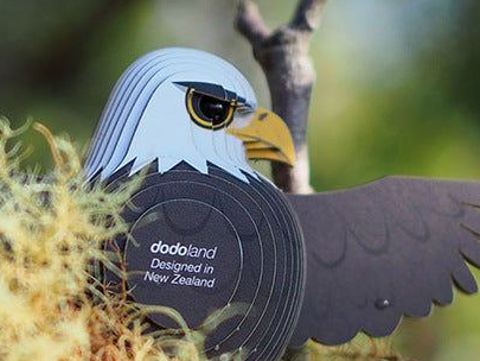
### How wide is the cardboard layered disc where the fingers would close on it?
My estimate is 35 mm.

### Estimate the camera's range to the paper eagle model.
Its depth is about 254 mm.

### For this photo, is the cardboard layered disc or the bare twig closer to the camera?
Going with the cardboard layered disc.

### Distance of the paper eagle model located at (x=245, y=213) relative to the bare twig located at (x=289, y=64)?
I get 48 mm.

